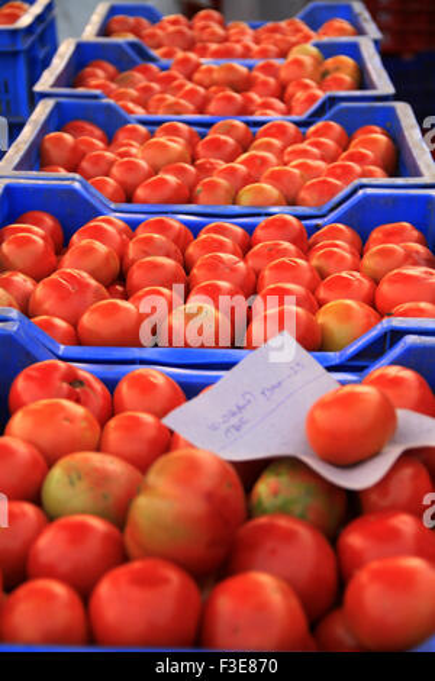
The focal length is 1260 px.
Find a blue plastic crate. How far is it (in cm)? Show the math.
Position in the image: (138, 55)
Opposite edges: (48, 70), (390, 81)
Apparent span = √((390 − 48)² + (81 − 70)²) = 342 px
True span ≈ 48.2 cm
Distance from the camera = focal length × true span / apparent span = 1260 × 48.2 / 342 = 177.6 cm
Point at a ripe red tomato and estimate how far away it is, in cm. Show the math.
Position in the image: (184, 519)
Opposite edges: (158, 555), (221, 460)
Apparent span = √((221 − 158)² + (555 − 460)²) = 114 px
True span ≈ 8.1 cm
Distance from the camera = focal length × true span / apparent span = 1260 × 8.1 / 114 = 89.5 cm
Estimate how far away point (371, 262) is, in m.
1.25
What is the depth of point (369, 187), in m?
1.38
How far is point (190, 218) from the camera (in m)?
1.36
